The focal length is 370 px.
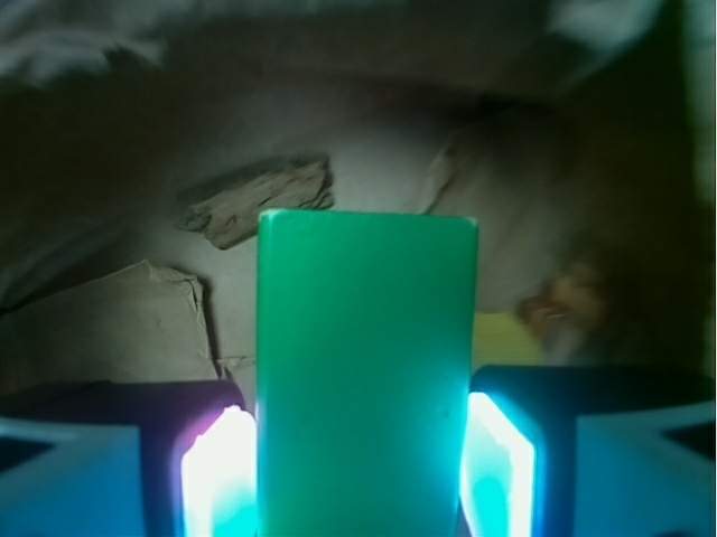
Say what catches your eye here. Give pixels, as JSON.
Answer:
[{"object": "green block", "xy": [365, 369]}]

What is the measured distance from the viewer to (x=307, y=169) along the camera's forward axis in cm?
15.1

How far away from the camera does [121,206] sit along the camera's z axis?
0.151 metres

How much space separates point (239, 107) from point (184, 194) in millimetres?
45

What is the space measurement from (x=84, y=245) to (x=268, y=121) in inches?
3.79

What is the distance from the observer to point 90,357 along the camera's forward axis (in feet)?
0.527

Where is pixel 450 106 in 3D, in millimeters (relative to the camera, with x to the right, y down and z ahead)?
(46, -69, 151)

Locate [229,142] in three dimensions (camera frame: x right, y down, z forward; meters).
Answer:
(-0.044, -0.052, 0.145)

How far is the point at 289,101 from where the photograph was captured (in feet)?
0.448

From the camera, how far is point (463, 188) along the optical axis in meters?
0.151

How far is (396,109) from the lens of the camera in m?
0.151

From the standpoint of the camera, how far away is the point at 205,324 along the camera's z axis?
0.158 metres

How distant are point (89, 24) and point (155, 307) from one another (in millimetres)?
117

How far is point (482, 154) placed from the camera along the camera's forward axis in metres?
0.149

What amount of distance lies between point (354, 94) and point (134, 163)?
8.9 centimetres
